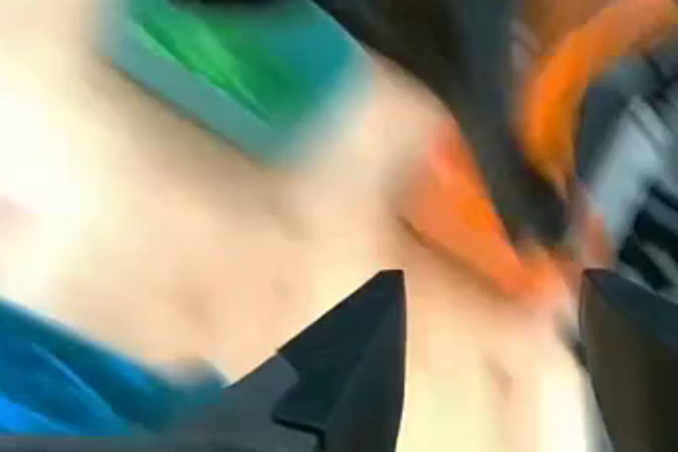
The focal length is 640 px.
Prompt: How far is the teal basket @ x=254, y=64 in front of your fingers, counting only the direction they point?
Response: 344 mm

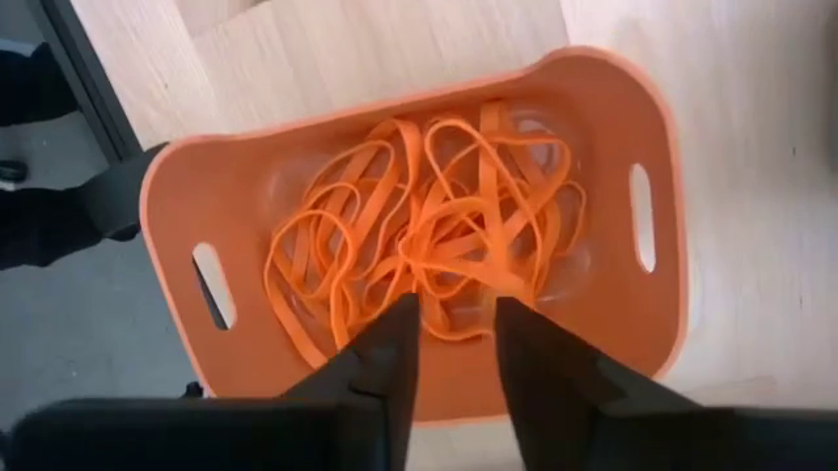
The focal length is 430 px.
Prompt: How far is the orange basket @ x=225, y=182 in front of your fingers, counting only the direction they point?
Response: 57 mm

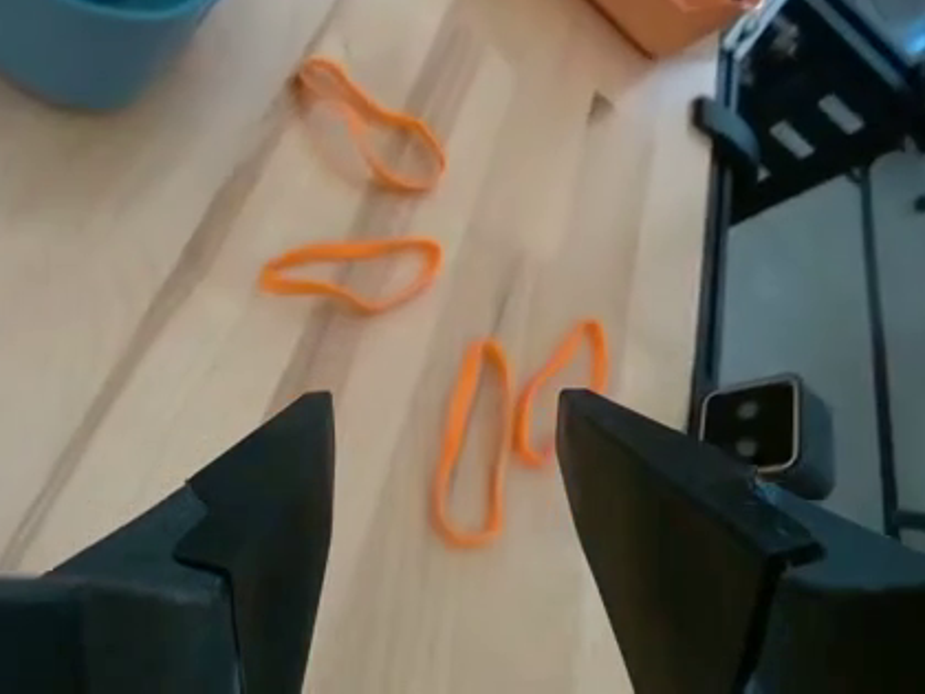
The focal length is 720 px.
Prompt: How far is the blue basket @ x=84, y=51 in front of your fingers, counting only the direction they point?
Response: 108 mm

